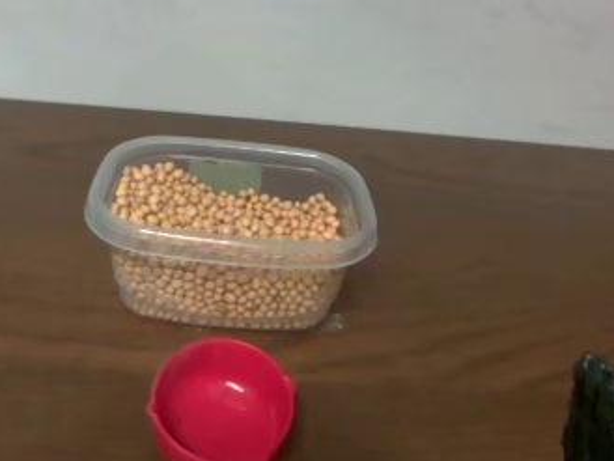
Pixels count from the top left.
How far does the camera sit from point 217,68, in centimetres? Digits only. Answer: 59
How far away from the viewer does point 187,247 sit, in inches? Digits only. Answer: 12
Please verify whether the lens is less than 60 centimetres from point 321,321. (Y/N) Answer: Y
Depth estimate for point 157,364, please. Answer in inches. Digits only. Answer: 13
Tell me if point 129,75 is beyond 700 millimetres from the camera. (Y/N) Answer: N
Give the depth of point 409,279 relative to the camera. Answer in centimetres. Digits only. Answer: 42
